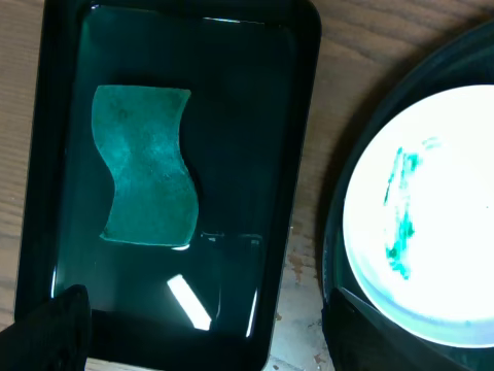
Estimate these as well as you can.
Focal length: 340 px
### Tell me whether the jaws would still fall short of the wavy-edged green sponge once pushed 20cm along their axis.
no

### Please report the left/right offset of the glossy rectangular tray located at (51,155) from the gripper. Give it in centimetres.
12.1cm left

### how far is the glossy rectangular tray in front of gripper along the direction its pointing
Give it in centimetres.
about 17.4cm

### Based on this wrist cam shot, is the wavy-edged green sponge left of where the TCP is now?
yes

